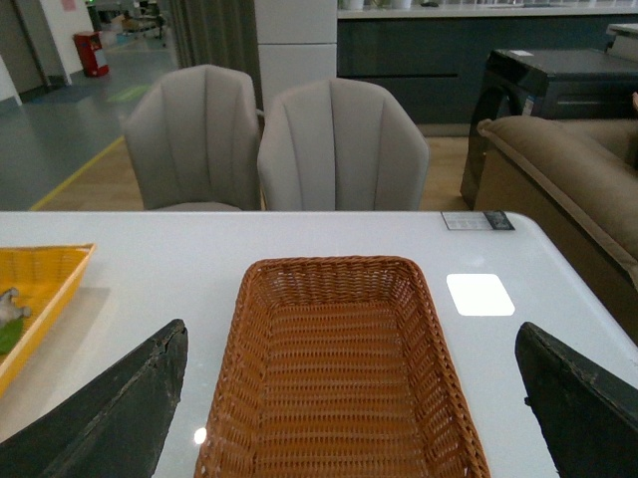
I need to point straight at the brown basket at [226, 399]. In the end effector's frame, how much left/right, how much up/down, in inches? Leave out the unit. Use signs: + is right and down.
-3.9, 10.2
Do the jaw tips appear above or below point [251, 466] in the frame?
above
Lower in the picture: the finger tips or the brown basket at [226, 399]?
the brown basket at [226, 399]
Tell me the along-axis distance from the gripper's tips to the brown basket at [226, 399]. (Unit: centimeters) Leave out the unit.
18.4
